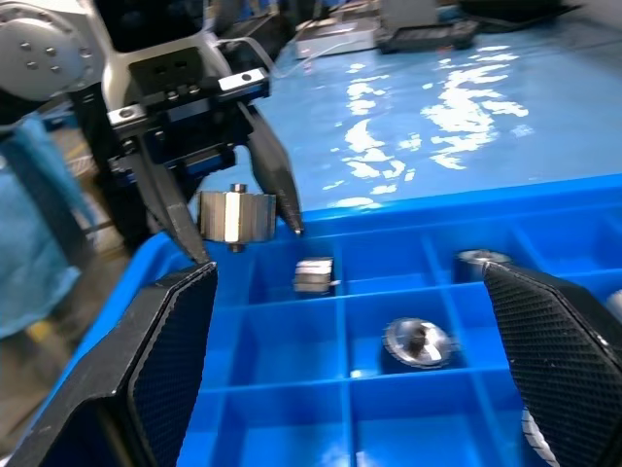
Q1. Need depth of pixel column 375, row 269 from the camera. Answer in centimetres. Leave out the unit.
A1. 24

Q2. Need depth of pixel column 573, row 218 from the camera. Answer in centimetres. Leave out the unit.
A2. 22

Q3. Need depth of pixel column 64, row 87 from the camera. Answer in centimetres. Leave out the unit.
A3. 24

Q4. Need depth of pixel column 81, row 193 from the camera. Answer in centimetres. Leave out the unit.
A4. 82

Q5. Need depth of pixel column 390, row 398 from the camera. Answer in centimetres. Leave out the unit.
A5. 17

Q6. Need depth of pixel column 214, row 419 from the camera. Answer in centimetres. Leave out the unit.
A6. 18

